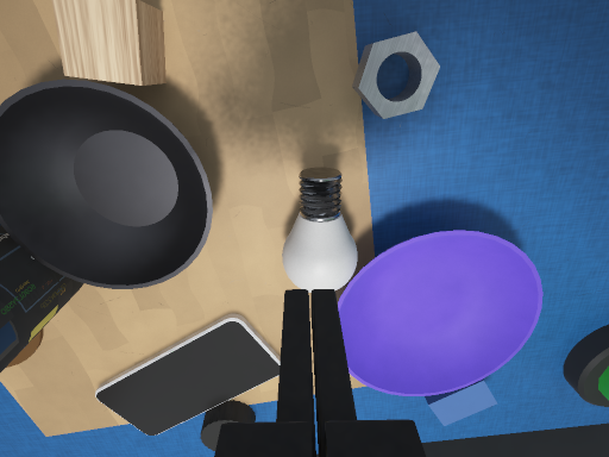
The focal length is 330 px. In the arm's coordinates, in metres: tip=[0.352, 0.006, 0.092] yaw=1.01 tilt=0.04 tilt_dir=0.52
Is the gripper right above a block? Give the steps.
Block: pixel (111, 41)
Spot straight below the gripper: (301, 214)
Error right in the image ~ -0.088 m
Error up in the image ~ 0.093 m
Image right, in the arm's axes = (cos(yaw), sin(yaw)) = (cos(1.01), sin(1.01)) = (0.532, 0.847)
Image up, in the arm's axes = (-sin(yaw), cos(yaw)) = (-0.847, 0.532)
Move = error right * image right + error up * image up = -0.088 * (0.532, 0.847) + 0.093 * (-0.847, 0.532) = (-0.126, -0.025) m
Target = tip + move = (0.352, 0.006) + (-0.126, -0.025) = (0.226, -0.019) m
Distance to move = sqrt((-0.126)**2 + (-0.025)**2) = 0.128 m
Lined up (within 0.02 m)? 0.128 >= 0.02, so no
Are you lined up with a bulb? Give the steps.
Bulb: pixel (320, 235)
Spot straight below the gripper: (301, 214)
Error right in the image ~ 0.010 m
Error up in the image ~ -0.007 m
Image right, in the arm's axes = (cos(yaw), sin(yaw)) = (cos(1.01), sin(1.01)) = (0.532, 0.847)
Image up, in the arm's axes = (-sin(yaw), cos(yaw)) = (-0.847, 0.532)
Move = error right * image right + error up * image up = 0.010 * (0.532, 0.847) + (-0.007) * (-0.847, 0.532) = (0.011, 0.005) m
Target = tip + move = (0.352, 0.006) + (0.011, 0.005) = (0.363, 0.011) m
Distance to move = sqrt(0.011**2 + 0.005**2) = 0.012 m
Lined up (within 0.02 m)? 0.012 < 0.02, so yes
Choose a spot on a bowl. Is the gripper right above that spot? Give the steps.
Bowl: pixel (100, 185)
Spot straight below the gripper: (301, 214)
Error right in the image ~ -0.128 m
Error up in the image ~ 0.014 m
Image right, in the arm's axes = (cos(yaw), sin(yaw)) = (cos(1.01), sin(1.01)) = (0.532, 0.847)
Image up, in the arm's axes = (-sin(yaw), cos(yaw)) = (-0.847, 0.532)
Move = error right * image right + error up * image up = -0.128 * (0.532, 0.847) + 0.014 * (-0.847, 0.532) = (-0.080, -0.101) m
Target = tip + move = (0.352, 0.006) + (-0.080, -0.101) = (0.272, -0.095) m
Distance to move = sqrt((-0.080)**2 + (-0.101)**2) = 0.129 m
Lined up (within 0.02 m)? 0.129 >= 0.02, so no
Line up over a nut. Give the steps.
Nut: pixel (416, 80)
Spot straight below the gripper: (301, 214)
Error right in the image ~ 0.065 m
Error up in the image ~ 0.075 m
Image right, in the arm's axes = (cos(yaw), sin(yaw)) = (cos(1.01), sin(1.01)) = (0.532, 0.847)
Image up, in the arm's axes = (-sin(yaw), cos(yaw)) = (-0.847, 0.532)
Move = error right * image right + error up * image up = 0.065 * (0.532, 0.847) + 0.075 * (-0.847, 0.532) = (-0.029, 0.095) m
Target = tip + move = (0.352, 0.006) + (-0.029, 0.095) = (0.323, 0.101) m
Distance to move = sqrt((-0.029)**2 + 0.095**2) = 0.099 m
Lined up before moving (within 0.02 m)? 0.099 >= 0.02, so no
